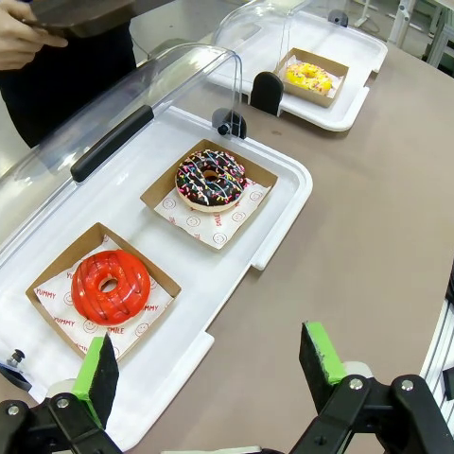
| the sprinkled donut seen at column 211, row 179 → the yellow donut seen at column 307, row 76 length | 33 cm |
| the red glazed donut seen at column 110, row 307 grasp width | 9 cm |
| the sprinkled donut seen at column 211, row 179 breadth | 9 cm |
